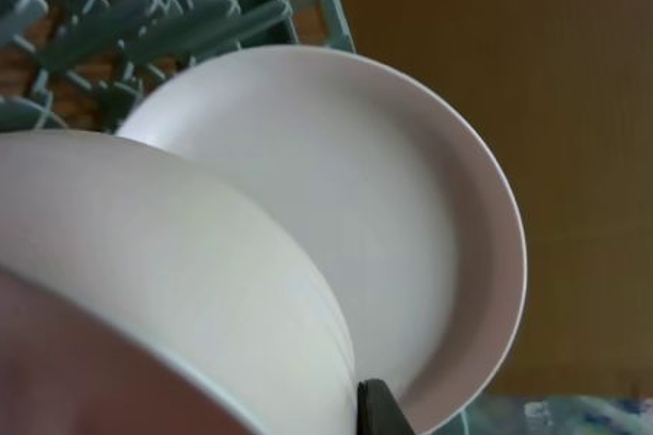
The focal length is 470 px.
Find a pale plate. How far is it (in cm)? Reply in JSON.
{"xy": [309, 124], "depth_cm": 18.9}
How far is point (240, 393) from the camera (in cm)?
6.1
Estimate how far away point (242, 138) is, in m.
0.19
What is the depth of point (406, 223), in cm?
20.5
